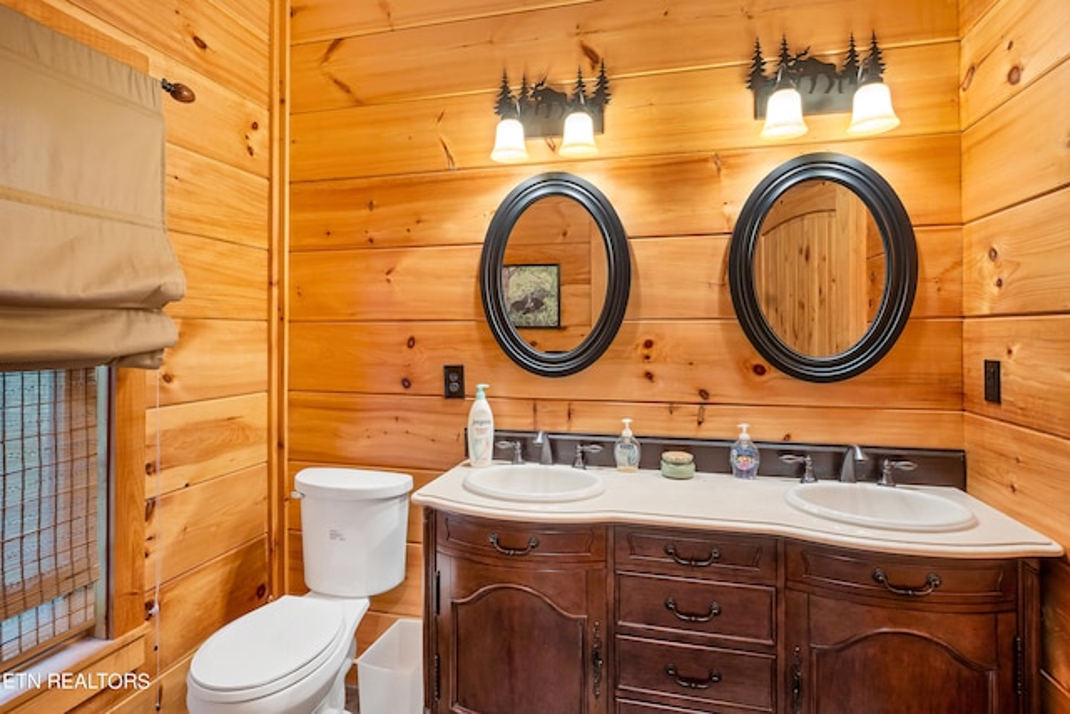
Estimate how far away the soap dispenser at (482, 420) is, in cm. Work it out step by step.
Edges: (480, 383), (480, 467)
Real span ~ 29.0 cm
Span in pixels = 467 - 383 = 84 px
Focal length ~ 560 px
Depth = focal length * real span / span in pixels = 560 * 29.0 / 84 = 193.3 cm
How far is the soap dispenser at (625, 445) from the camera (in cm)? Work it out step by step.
Edges: (627, 418), (626, 471)
Real span ~ 18.0 cm
Span in pixels = sqrt((627 - 626)**2 + (471 - 418)**2) = 53 px
Depth = focal length * real span / span in pixels = 560 * 18.0 / 53 = 190.2 cm
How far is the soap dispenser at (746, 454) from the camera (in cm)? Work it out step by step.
Edges: (745, 423), (745, 479)
Real span ~ 17.7 cm
Span in pixels = 479 - 423 = 56 px
Depth = focal length * real span / span in pixels = 560 * 17.7 / 56 = 177.0 cm
